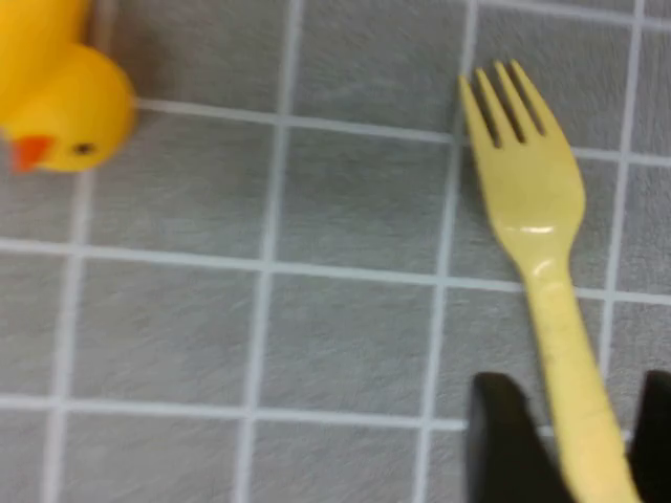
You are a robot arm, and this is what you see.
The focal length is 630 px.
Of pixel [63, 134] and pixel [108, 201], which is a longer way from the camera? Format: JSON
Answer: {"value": "pixel [108, 201]"}
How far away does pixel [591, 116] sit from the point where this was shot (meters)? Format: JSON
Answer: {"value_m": 0.194}
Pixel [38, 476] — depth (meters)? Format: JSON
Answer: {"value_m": 0.174}
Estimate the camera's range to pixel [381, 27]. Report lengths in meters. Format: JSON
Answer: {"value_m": 0.187}
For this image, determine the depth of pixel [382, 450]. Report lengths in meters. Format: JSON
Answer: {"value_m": 0.184}
